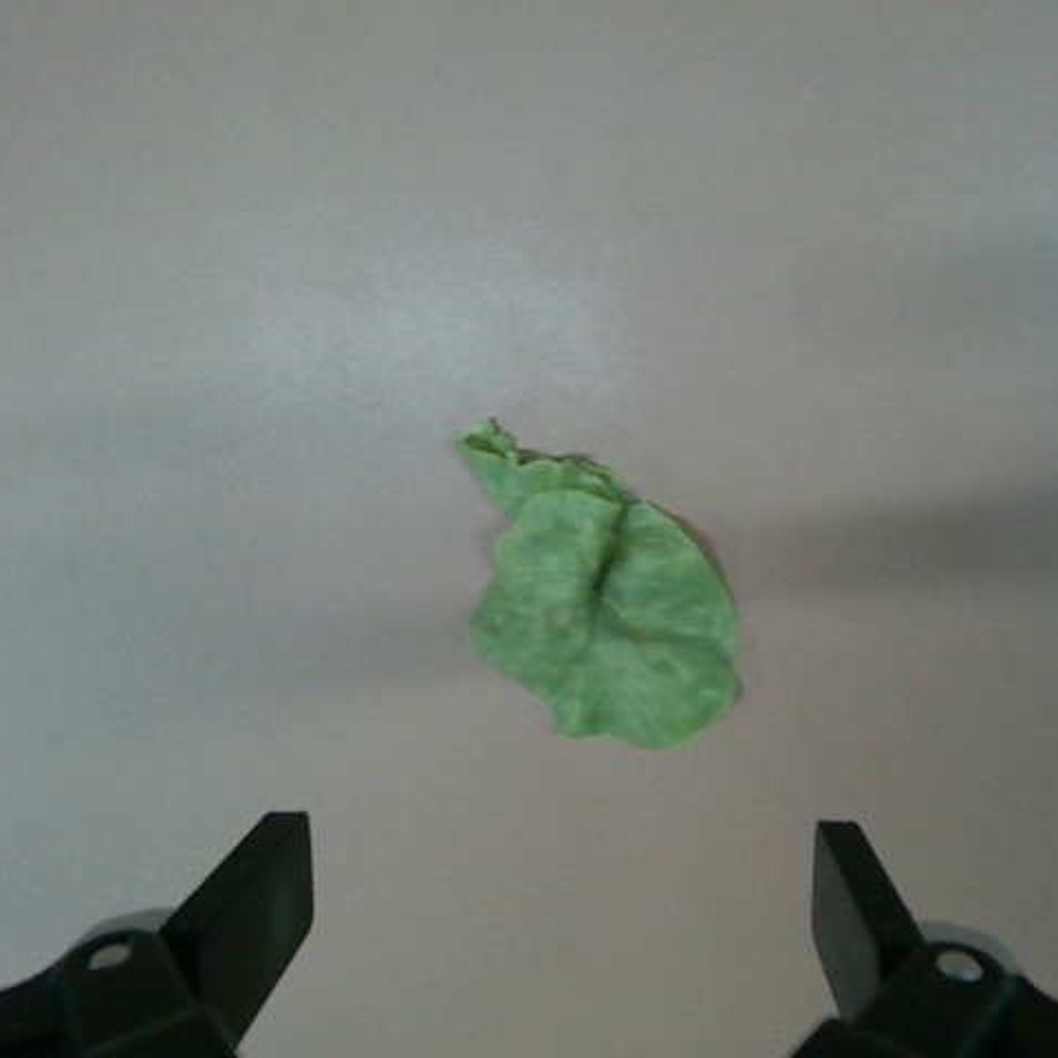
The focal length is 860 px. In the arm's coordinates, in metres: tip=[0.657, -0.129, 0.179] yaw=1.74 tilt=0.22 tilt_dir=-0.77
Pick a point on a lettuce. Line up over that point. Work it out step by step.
Lettuce: pixel (605, 611)
Spot straight below the gripper: (672, 601)
Error right in the picture ≈ -0.026 m
Error up in the picture ≈ -0.004 m
Picture right, in the arm's axes = (cos(yaw), sin(yaw)) = (cos(1.74), sin(1.74)) = (-0.168, 0.986)
Picture up, in the arm's axes = (-sin(yaw), cos(yaw)) = (-0.986, -0.168)
Move = error right × picture right + error up × picture up = -0.026 × (-0.168, 0.986) + (-0.004) × (-0.986, -0.168) = (0.008, -0.025) m
New position = tip + move = (0.657, -0.129) + (0.008, -0.025) = (0.665, -0.154) m
Distance to move = √(0.008² + (-0.025)²) = 0.026 m
Lined up before moving (within 0.02 m)? 0.026 ≥ 0.02, so no
